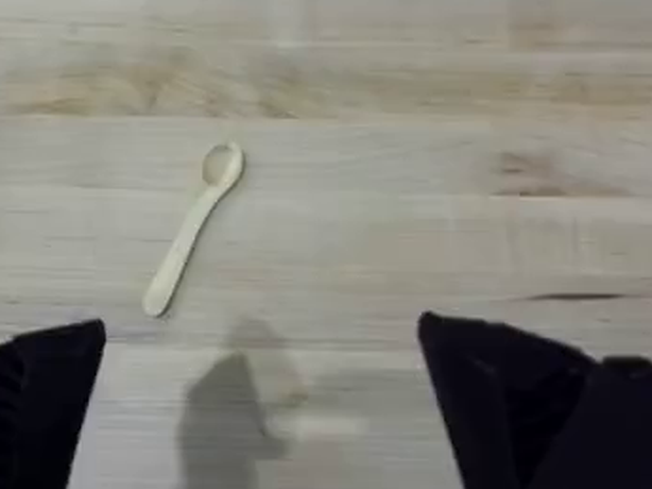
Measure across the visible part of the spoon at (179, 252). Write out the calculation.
Actual size ≈ 11.1 cm
Edge pixels: (149, 314), (234, 144)
Size in the image = sqrt((234 - 149)^2 + (314 - 144)^2) = 190 px
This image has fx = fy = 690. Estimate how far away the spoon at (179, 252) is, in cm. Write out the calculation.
Depth = focal length * actual size / size in the image = 690 * 11.1 / 190 = 40.3 cm
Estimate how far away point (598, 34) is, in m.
0.412
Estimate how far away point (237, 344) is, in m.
0.384
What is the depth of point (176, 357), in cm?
38.4
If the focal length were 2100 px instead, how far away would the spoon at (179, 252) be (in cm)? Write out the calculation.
Depth = focal length * actual size / size in the image = 2100 * 11.1 / 190 = 122.7 cm
